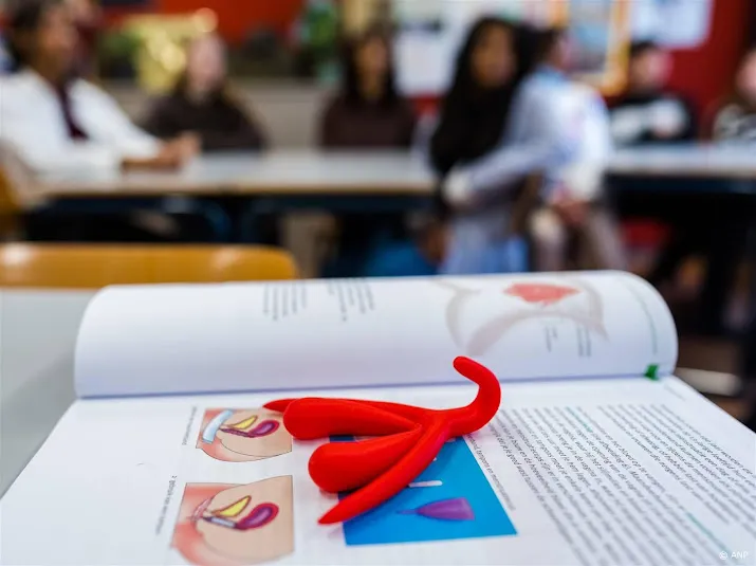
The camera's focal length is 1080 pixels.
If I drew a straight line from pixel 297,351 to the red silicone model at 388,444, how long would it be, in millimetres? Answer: 75 millimetres
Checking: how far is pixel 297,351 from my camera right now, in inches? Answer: 19.8 inches
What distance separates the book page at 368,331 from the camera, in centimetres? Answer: 50.7 centimetres
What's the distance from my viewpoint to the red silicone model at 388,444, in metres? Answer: 0.451 metres
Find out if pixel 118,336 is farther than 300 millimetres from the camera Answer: yep
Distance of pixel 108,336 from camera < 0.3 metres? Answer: nope
